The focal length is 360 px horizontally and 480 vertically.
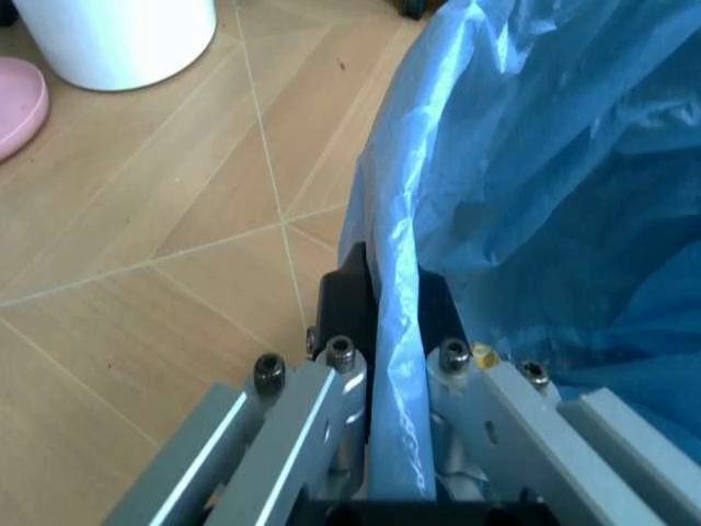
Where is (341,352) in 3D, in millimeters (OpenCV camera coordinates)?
(-1, 16, 88)

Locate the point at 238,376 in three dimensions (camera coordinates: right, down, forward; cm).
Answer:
(-13.9, 10.8, 45.6)

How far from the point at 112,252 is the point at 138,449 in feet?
0.77

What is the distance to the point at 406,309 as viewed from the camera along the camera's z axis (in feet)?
0.29

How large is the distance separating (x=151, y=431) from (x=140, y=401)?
3.3 cm

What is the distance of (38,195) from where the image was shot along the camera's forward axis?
56.5cm

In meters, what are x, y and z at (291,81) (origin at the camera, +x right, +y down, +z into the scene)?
(-0.111, -0.280, 0.721)

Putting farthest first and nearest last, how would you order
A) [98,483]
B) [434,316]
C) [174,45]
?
[174,45] → [98,483] → [434,316]

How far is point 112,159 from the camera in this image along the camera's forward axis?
0.60 m

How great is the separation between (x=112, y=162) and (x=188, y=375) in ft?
1.13

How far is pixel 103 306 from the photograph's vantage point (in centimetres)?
48.8

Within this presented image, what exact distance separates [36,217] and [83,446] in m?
0.31

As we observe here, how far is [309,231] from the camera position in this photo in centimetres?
56.0

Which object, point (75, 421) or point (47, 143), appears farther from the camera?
point (47, 143)

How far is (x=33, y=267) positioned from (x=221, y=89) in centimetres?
38.7

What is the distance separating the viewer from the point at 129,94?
68.0 centimetres

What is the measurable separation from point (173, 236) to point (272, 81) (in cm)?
32.3

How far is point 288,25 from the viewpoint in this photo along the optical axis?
0.81m

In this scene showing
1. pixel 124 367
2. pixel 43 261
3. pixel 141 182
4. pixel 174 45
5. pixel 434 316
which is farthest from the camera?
pixel 174 45

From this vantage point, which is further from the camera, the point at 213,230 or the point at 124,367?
the point at 213,230

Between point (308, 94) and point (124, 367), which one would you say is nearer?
point (124, 367)

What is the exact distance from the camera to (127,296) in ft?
1.63

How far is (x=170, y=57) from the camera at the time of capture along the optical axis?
0.68 meters
